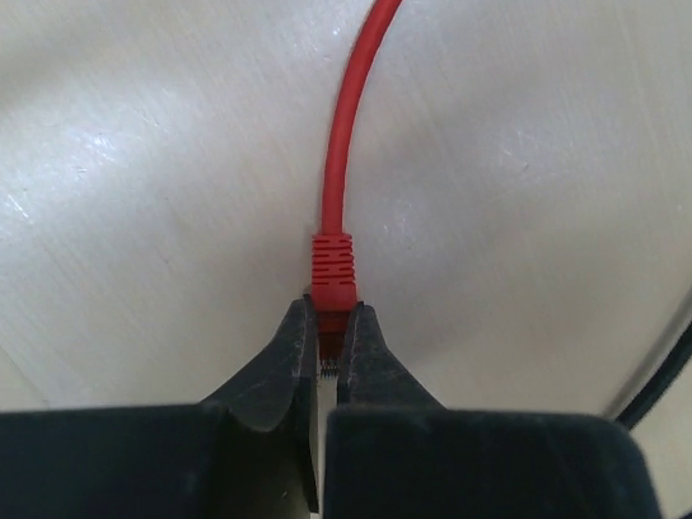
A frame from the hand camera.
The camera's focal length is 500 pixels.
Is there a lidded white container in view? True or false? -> False
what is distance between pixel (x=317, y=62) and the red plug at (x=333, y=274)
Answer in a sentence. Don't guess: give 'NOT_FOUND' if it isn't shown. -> That's roughly 5.7 centimetres.
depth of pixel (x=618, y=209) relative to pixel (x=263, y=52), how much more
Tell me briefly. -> Close to 2.8 centimetres.
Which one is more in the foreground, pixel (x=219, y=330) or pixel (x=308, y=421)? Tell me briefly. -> Looks like pixel (x=308, y=421).
